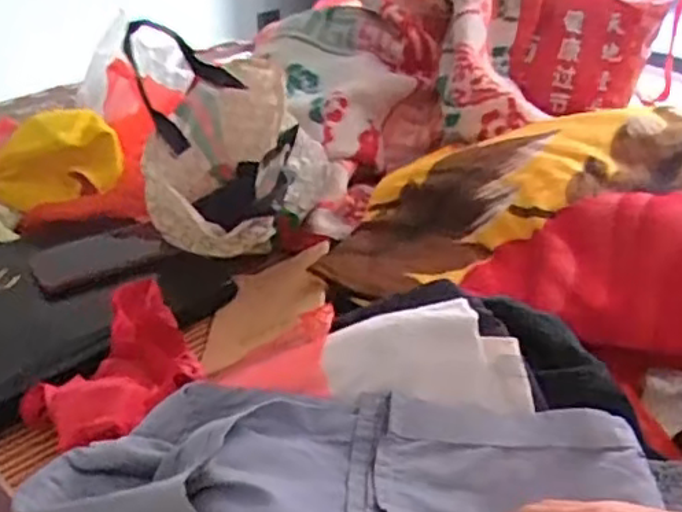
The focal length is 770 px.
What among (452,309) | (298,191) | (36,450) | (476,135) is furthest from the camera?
(476,135)

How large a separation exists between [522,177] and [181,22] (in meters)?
2.232

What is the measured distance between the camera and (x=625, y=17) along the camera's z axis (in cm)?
116.5

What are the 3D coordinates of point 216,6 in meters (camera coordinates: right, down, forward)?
(-0.420, -0.840, 2.569)

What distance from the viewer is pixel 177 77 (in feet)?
3.835

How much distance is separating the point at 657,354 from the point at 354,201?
46.7 cm

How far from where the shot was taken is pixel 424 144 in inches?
44.44

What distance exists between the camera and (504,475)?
0.540 meters

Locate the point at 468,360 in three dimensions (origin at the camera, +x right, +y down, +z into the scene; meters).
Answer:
(0.098, 0.080, 0.588)

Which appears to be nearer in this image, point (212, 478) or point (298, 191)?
point (212, 478)

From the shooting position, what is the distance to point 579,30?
3.779 feet

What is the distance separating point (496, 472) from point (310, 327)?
0.179 meters

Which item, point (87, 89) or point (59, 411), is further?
point (87, 89)

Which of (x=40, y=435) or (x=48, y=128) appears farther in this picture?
(x=48, y=128)

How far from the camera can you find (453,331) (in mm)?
593

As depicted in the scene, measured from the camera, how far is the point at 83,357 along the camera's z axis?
29.43 inches

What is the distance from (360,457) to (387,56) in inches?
30.58

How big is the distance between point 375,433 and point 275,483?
0.320 feet

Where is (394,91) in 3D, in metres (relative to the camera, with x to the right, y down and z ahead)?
(0.081, -0.249, 1.151)

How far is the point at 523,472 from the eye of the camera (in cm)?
54.3

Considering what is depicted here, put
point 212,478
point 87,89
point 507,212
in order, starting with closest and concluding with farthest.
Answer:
point 212,478, point 507,212, point 87,89

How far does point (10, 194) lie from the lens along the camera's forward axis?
0.990 meters

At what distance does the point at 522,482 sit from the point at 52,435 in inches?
16.17
